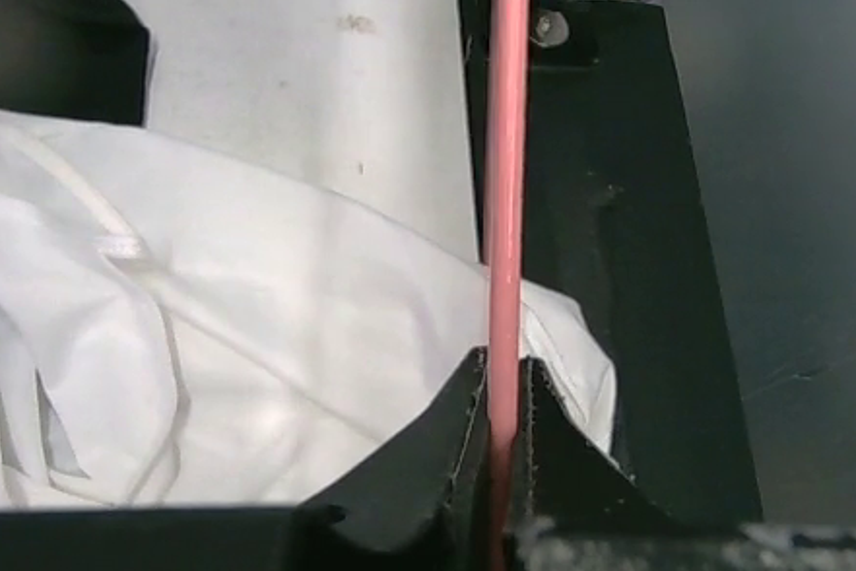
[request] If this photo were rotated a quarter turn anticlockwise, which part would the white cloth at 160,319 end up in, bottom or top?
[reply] bottom
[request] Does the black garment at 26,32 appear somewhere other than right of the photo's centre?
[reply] yes
